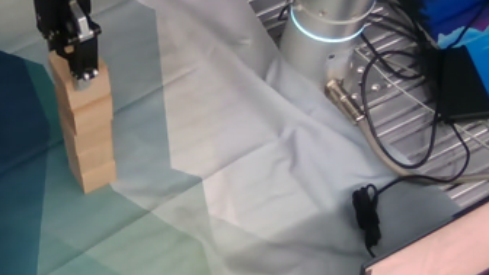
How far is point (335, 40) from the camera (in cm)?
107.8
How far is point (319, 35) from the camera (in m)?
1.07
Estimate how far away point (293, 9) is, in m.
1.08
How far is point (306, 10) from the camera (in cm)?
105.1
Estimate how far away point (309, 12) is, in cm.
104.8
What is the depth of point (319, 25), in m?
1.06
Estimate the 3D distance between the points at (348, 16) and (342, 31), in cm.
3.2
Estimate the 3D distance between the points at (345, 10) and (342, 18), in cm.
1.6
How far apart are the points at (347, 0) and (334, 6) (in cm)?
2.1
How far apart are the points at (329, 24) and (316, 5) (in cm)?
4.0
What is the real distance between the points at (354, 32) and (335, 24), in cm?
5.8
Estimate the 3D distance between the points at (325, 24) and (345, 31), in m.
0.04
